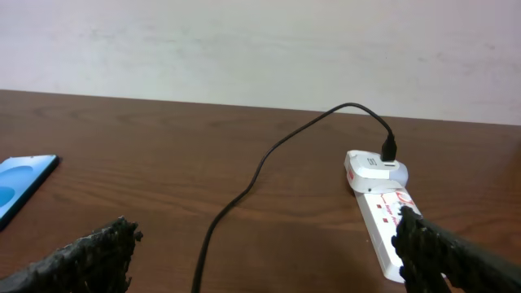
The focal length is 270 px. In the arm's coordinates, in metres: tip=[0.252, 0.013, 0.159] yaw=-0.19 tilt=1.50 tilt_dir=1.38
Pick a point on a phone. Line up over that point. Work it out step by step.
Phone: at (26, 171)
Where the gripper would land: below the picture
Error right in the picture ≈ -0.329 m
Error up in the picture ≈ 0.242 m
Picture right, in the arm's axes = (cos(yaw), sin(yaw)) = (cos(-0.19), sin(-0.19)) = (0.982, -0.189)
Picture up, in the arm's axes = (-sin(yaw), cos(yaw)) = (0.189, 0.982)
Move = error right * picture right + error up * picture up = -0.329 * (0.982, -0.189) + 0.242 * (0.189, 0.982) = (-0.277, 0.300) m
New position = tip + move = (0.252, 0.013) + (-0.277, 0.300) = (-0.025, 0.313) m
Length of the move = sqrt((-0.277)^2 + 0.300^2) = 0.408 m
Already lined up (within 0.02 m)? 0.408 >= 0.02, so no
